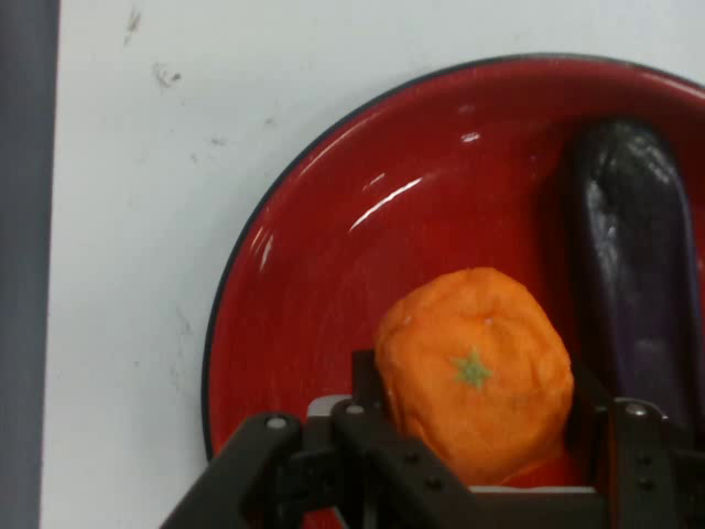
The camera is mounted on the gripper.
Prompt: What's the distance from my viewpoint to the spot at pixel (308, 441)? [mm]
Response: 130 mm.

Prompt: depth of the spot at pixel (235, 166)
[mm]
Response: 309 mm.

Prompt: Estimate the camera's range to the red plate at (321, 287). [mm]
If something is missing from the image, reply "absent".
Response: 282 mm.

Prompt: Point to an eggplant, then give the depth in mm. If something is missing from the image, reply "absent".
Response: (639, 277), 240 mm

